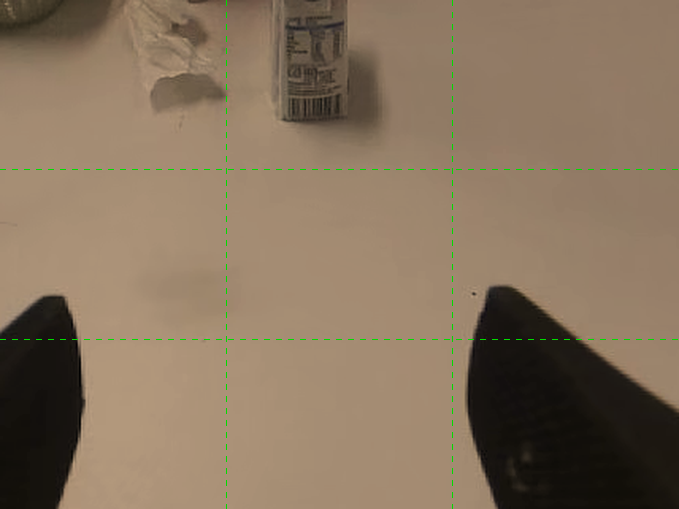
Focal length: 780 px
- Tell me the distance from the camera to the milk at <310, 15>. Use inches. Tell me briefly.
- 15.3 in from the camera.
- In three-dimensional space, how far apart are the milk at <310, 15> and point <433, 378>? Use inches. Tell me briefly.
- Somewhere around 7.4 in.
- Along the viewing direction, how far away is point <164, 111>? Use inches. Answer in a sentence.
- Point <164, 111> sits about 17.9 in away.
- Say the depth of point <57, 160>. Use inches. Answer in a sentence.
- I'd say 16.9 in.
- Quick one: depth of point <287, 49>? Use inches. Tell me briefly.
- 16.0 in, roughly.
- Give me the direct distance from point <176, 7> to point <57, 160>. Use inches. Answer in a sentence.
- The distance is about 4.8 in.
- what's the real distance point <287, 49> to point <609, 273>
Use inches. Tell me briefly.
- Looks like 7.9 in.
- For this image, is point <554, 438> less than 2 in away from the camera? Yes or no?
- No
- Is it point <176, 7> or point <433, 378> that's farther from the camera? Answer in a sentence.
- It would be point <176, 7>.
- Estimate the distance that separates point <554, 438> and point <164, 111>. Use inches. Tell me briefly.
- Somewhere around 15.6 in.
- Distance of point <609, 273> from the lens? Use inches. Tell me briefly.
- Around 16.0 in.
